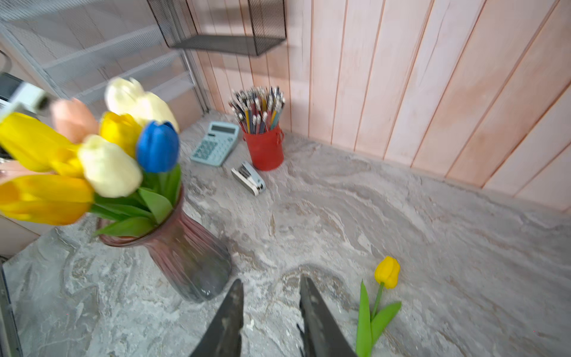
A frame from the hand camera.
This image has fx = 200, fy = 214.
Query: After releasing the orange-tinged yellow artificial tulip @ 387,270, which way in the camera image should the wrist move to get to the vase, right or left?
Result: left
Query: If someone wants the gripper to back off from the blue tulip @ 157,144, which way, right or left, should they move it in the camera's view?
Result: right
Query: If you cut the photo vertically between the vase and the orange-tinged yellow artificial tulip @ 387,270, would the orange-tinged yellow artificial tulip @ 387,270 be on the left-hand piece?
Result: no
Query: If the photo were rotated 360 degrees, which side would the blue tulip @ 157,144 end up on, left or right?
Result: left
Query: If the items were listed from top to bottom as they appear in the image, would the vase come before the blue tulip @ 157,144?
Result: no
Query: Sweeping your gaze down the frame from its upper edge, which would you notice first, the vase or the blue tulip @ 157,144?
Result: the blue tulip
